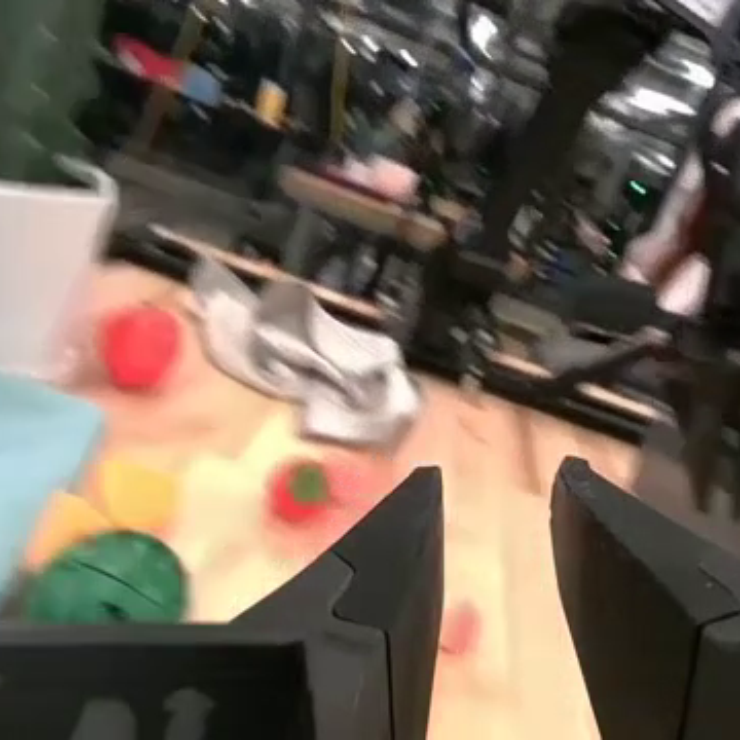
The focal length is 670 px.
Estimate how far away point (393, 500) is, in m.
0.091
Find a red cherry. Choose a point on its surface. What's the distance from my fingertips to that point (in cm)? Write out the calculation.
Where the fingertips would meet: pixel (494, 493), depth ≈ 11.0 cm
Red cherry: pixel (140, 329), depth ≈ 49.1 cm
Ahead = object depth - fingertip depth = 49.1 - 11.0 = 38.1 cm
Right of the fingertips ≈ -22.6 cm
Down from the fingertips ≈ -5.4 cm
Distance = √(ahead² + right² + down²) = √(38.1² + (-22.6)² + (-5.4)²) = 44.6 cm
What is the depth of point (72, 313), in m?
0.444
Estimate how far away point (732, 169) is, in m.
0.346
